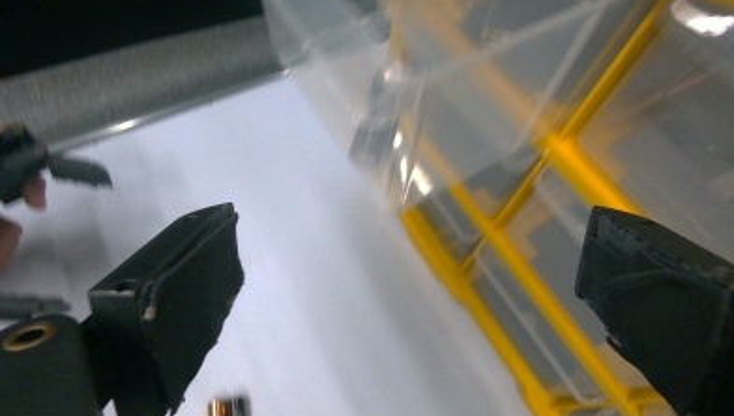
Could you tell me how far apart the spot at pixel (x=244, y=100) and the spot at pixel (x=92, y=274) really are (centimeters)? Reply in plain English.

The spot at pixel (x=92, y=274) lies at a distance from the spot at pixel (x=244, y=100) of about 24 centimeters.

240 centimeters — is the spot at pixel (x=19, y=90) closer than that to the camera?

yes

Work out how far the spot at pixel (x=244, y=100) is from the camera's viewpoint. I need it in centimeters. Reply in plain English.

In camera coordinates, the spot at pixel (x=244, y=100) has a depth of 47 centimeters.

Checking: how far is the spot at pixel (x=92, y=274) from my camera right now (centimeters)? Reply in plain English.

The distance between the lens and the spot at pixel (x=92, y=274) is 37 centimeters.

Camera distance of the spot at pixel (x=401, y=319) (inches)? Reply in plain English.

From the lens, the spot at pixel (x=401, y=319) is about 14 inches away.

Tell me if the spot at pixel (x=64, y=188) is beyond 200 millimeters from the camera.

yes

